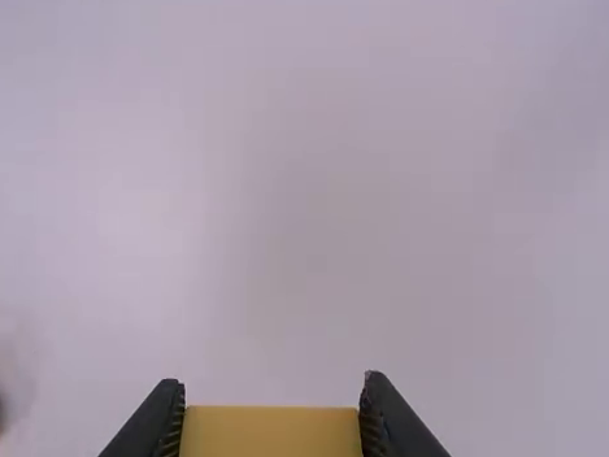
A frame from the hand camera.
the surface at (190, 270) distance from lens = 248 mm.
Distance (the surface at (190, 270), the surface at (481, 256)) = 144 mm.
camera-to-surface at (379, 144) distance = 252 mm.
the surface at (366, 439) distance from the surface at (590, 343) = 226 mm.
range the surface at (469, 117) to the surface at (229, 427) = 212 mm.
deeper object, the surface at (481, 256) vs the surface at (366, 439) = The surface at (481, 256).
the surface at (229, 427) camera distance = 87 mm.
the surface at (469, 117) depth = 255 mm.
